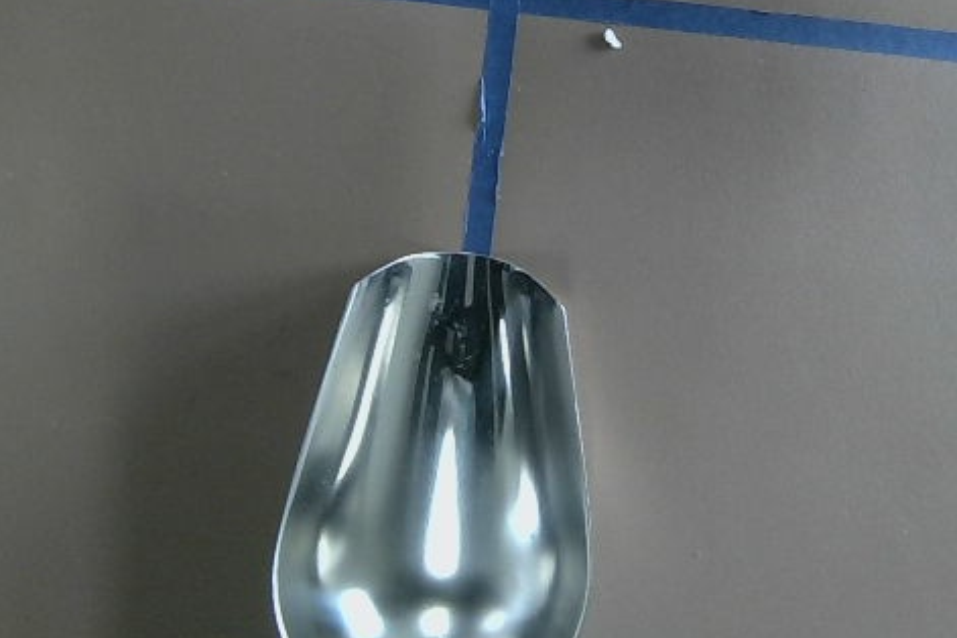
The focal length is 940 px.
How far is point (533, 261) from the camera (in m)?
0.33
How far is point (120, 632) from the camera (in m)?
0.33
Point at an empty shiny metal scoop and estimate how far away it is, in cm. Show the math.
Pixel: (433, 543)
Opposite edges: (291, 488), (586, 488)
Span in the image = 586 − 291 = 295 px
True span ≈ 9.6 cm
Distance from the camera = focal length × true span ÷ span in the image = 940 × 9.6 ÷ 295 = 30.6 cm
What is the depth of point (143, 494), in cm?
32.8
